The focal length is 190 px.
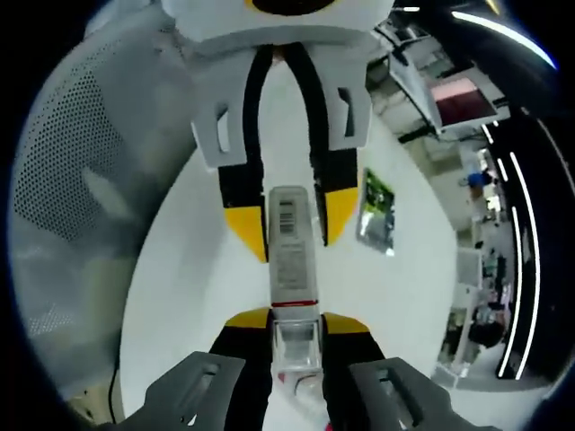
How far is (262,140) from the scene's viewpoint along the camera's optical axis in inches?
9.85

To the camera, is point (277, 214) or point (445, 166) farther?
point (445, 166)

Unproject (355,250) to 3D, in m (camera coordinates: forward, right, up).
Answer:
(0.319, 0.097, -0.045)

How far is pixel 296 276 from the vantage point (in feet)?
0.352

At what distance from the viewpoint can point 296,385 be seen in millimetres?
139

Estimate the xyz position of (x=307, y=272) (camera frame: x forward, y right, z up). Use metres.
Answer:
(0.108, 0.005, -0.028)

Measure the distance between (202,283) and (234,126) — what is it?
0.573 ft

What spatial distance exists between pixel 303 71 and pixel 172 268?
21.1cm

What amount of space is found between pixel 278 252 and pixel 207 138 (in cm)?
7.5

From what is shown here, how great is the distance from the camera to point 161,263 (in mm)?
163

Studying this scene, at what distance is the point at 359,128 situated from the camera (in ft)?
0.283

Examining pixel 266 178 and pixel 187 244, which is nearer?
pixel 187 244

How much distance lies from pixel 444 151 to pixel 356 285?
337.8 cm

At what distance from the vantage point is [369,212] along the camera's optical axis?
35.0cm

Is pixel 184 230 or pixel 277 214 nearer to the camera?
pixel 277 214

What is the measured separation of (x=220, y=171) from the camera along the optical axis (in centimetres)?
8.6

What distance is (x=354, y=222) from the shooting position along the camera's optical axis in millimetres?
327
